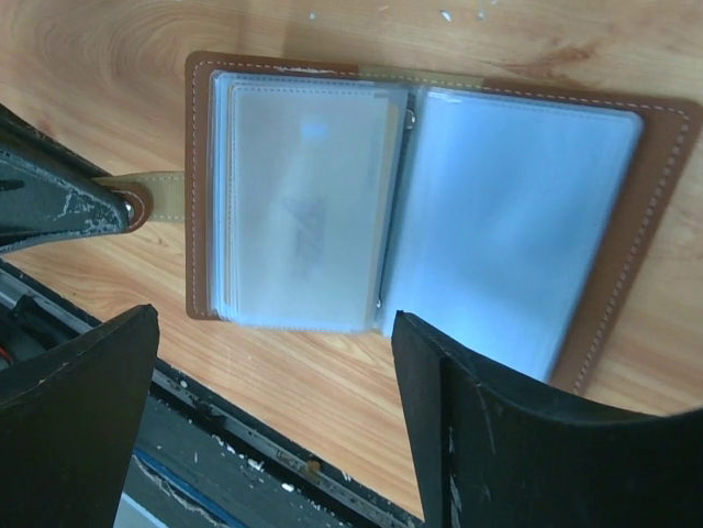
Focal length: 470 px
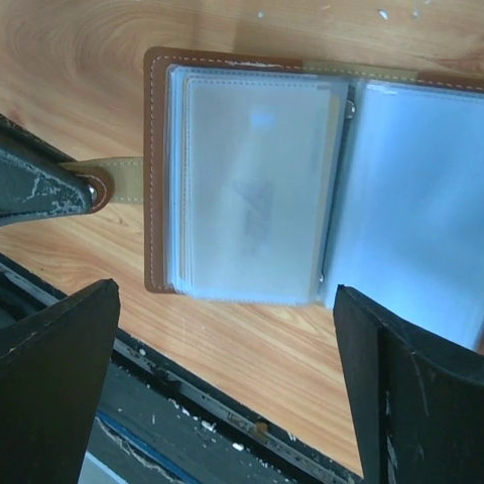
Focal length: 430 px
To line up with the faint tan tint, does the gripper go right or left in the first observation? Left
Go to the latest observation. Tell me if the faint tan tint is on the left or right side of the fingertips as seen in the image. Left
